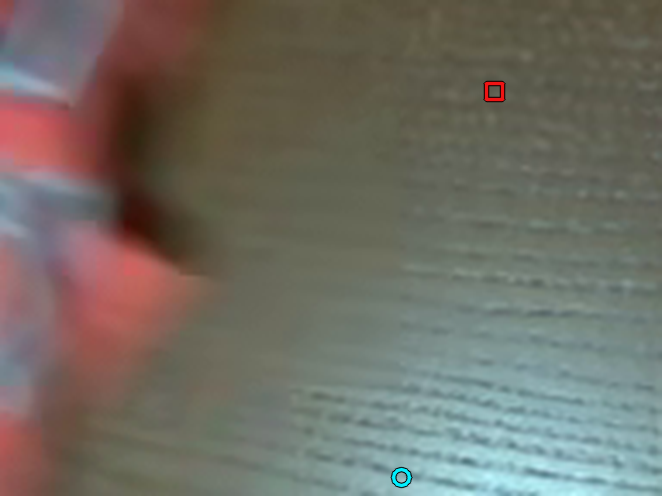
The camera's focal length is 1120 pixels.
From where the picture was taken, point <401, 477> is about 21.1 cm away.
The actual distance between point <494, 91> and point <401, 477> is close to 7.3 cm.
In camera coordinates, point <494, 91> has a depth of 19.7 cm.
